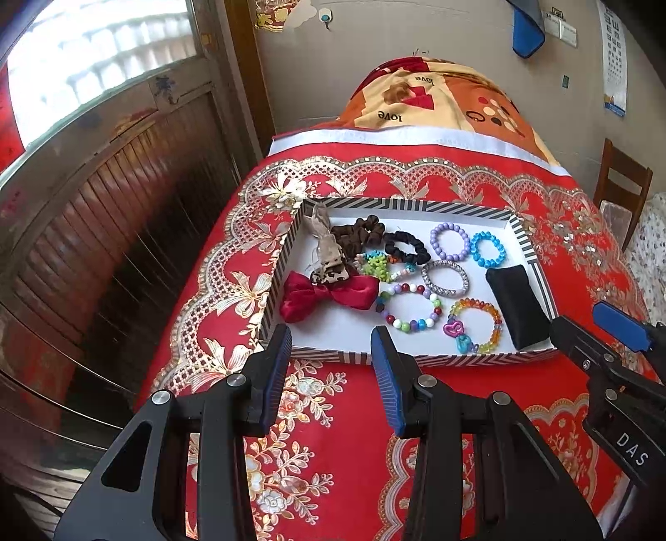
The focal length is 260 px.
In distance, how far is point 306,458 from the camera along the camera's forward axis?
191 mm

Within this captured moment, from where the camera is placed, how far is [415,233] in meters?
0.349

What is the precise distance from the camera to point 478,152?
1.342 feet

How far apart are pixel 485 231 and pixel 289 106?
27.87 inches

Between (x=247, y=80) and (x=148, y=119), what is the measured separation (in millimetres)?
400

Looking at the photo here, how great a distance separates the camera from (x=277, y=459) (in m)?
0.192

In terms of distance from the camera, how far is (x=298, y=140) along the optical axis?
48.1 cm

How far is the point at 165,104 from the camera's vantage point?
0.342 meters

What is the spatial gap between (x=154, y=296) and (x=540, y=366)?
0.610 meters

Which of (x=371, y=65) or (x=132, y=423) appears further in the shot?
(x=371, y=65)

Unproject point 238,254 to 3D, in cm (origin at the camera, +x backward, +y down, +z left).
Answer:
(-36.4, -2.7, 13.4)

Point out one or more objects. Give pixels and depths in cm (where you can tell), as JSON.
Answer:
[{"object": "black cushion", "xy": [516, 306], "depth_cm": 22.8}, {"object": "red bow", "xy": [325, 294], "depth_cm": 27.5}, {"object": "folded patterned quilt", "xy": [437, 98], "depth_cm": 46.4}, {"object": "wooden panelled door", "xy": [104, 233]}, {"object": "striped-rim white tray", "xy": [400, 205], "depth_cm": 35.4}]

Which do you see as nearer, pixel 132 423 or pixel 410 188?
pixel 132 423

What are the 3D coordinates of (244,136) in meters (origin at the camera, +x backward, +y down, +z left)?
(-0.669, -0.412, 0.258)

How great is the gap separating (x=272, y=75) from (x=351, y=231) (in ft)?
2.187

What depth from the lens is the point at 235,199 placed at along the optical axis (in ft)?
1.474

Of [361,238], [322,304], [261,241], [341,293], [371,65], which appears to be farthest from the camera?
[371,65]

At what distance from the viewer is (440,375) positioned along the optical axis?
0.741 feet
